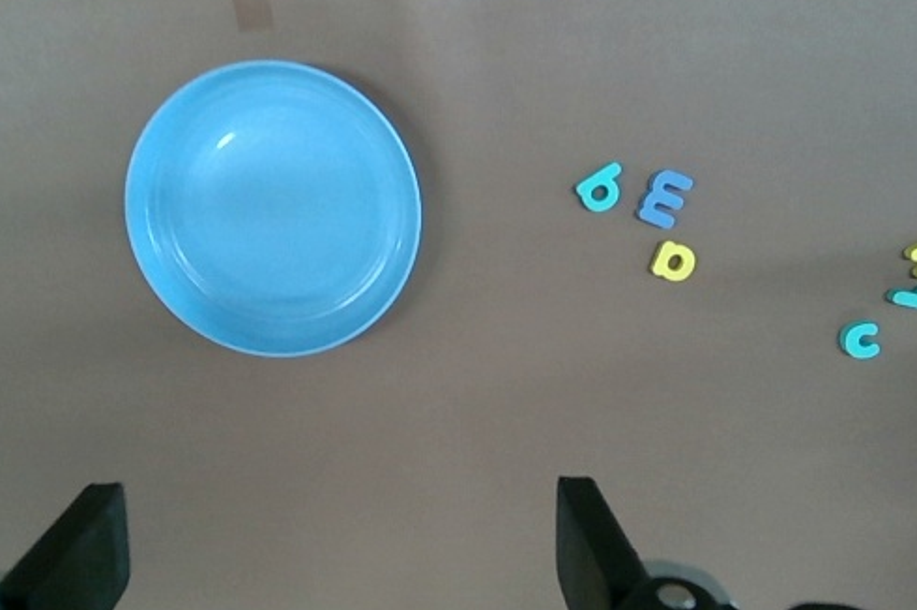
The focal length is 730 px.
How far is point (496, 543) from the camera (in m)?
0.542
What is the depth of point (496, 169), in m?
0.484
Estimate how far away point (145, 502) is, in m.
0.556
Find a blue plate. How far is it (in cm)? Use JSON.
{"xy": [276, 212], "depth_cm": 49.6}
